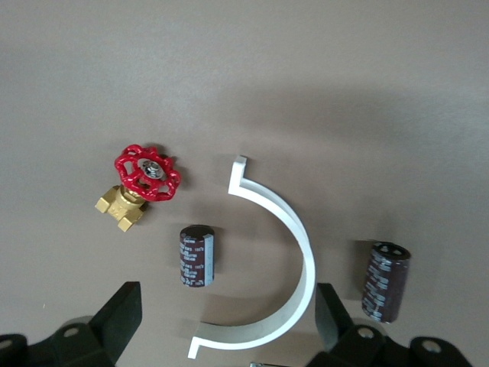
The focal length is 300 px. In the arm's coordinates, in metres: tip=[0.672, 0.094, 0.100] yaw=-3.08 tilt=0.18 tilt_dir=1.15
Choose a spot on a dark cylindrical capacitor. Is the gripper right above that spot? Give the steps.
Dark cylindrical capacitor: at (386, 277)
Spot straight below the gripper: (245, 227)
Offset right in the picture ≈ 0.116 m
Offset up in the picture ≈ -0.030 m
Picture right, in the arm's axes = (cos(yaw), sin(yaw)) = (cos(-3.08), sin(-3.08)) = (-0.998, -0.062)
Picture up, in the arm's axes = (-sin(yaw), cos(yaw)) = (0.062, -0.998)
Move = offset right × picture right + offset up × picture up = 0.116 × (-0.998, -0.062) + (-0.030) × (0.062, -0.998) = (-0.118, 0.023) m
Goal = tip + move = (0.672, 0.094) + (-0.118, 0.023) = (0.554, 0.117) m
Distance to move = √((-0.118)² + 0.023²) = 0.120 m
Lined up (within 0.02 m)? 0.120 ≥ 0.02, so no
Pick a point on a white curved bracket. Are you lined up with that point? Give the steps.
White curved bracket: at (228, 338)
Spot straight below the gripper: (245, 227)
Offset right in the picture ≈ -0.018 m
Offset up in the picture ≈ -0.108 m
Picture right, in the arm's axes = (cos(yaw), sin(yaw)) = (cos(-3.08), sin(-3.08)) = (-0.998, -0.062)
Picture up, in the arm's axes = (-sin(yaw), cos(yaw)) = (0.062, -0.998)
Move = offset right × picture right + offset up × picture up = -0.018 × (-0.998, -0.062) + (-0.108) × (0.062, -0.998) = (0.011, 0.109) m
Goal = tip + move = (0.672, 0.094) + (0.011, 0.109) = (0.683, 0.203) m
Distance to move = √(0.011² + 0.109²) = 0.110 m
Lined up (within 0.02 m)? 0.110 ≥ 0.02, so no
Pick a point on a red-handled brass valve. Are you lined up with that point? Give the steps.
Red-handled brass valve: at (150, 179)
Spot straight below the gripper: (245, 227)
Offset right in the picture ≈ -0.065 m
Offset up in the picture ≈ 0.054 m
Picture right, in the arm's axes = (cos(yaw), sin(yaw)) = (cos(-3.08), sin(-3.08)) = (-0.998, -0.062)
Picture up, in the arm's axes = (-sin(yaw), cos(yaw)) = (0.062, -0.998)
Move = offset right × picture right + offset up × picture up = -0.065 × (-0.998, -0.062) + 0.054 × (0.062, -0.998) = (0.068, -0.050) m
Goal = tip + move = (0.672, 0.094) + (0.068, -0.050) = (0.740, 0.044) m
Distance to move = √(0.068² + (-0.050)²) = 0.084 m
Lined up (within 0.02 m)? 0.084 ≥ 0.02, so no
